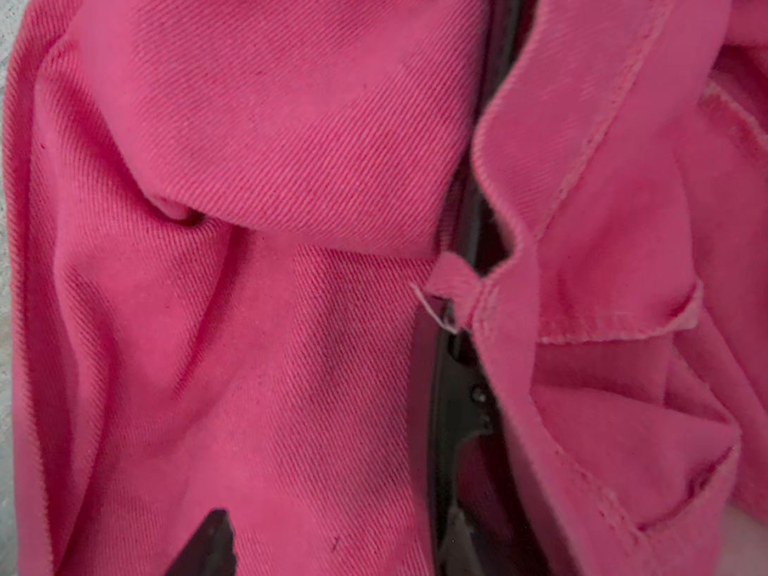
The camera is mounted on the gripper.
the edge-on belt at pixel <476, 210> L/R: right
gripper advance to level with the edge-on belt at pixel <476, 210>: 2.4 centimetres
